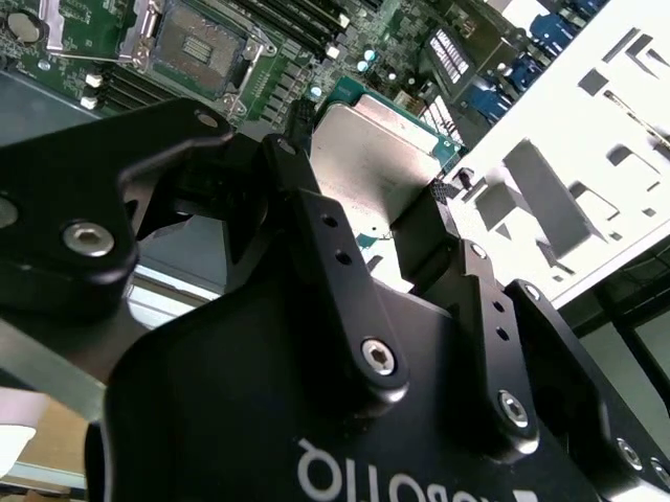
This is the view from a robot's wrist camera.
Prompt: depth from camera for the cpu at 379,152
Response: Around 144 mm.

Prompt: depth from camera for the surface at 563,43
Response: Around 193 mm.

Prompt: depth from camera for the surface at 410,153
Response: Around 146 mm.

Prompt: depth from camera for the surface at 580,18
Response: Around 195 mm.

